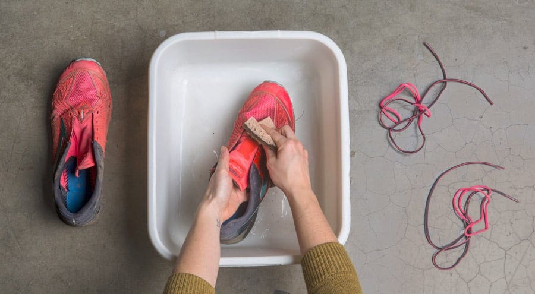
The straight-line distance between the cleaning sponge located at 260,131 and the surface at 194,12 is 275 mm.
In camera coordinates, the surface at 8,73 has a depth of 810 mm.
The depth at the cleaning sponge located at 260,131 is 698 mm.
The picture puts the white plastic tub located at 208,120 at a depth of 787 mm.
